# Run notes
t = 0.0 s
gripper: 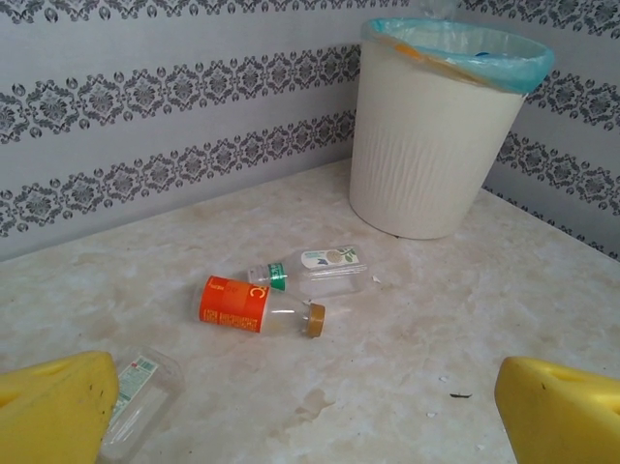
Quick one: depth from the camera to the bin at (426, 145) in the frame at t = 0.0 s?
About 535mm.
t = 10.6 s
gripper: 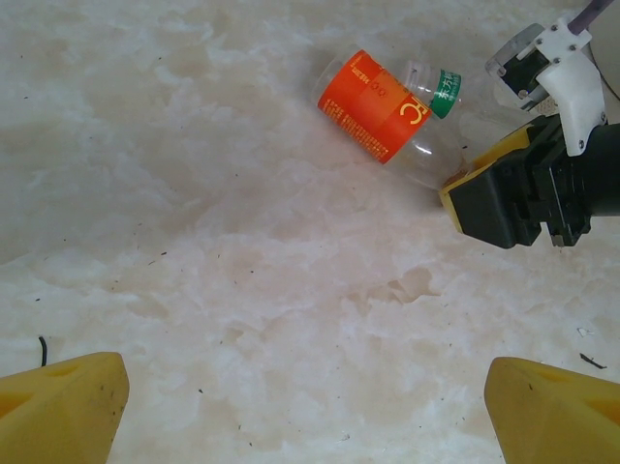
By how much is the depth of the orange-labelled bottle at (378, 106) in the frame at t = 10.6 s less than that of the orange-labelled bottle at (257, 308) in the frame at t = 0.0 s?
157mm.
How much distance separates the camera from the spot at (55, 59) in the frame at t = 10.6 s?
About 320mm.
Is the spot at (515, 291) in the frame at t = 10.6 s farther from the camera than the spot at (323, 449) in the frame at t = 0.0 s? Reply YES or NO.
NO.
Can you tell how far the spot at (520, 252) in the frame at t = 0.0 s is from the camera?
About 646mm.
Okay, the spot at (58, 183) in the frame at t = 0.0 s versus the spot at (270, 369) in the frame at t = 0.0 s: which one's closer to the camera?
The spot at (270, 369) in the frame at t = 0.0 s.
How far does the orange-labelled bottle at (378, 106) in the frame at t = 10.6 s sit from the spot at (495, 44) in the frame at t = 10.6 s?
About 224mm.
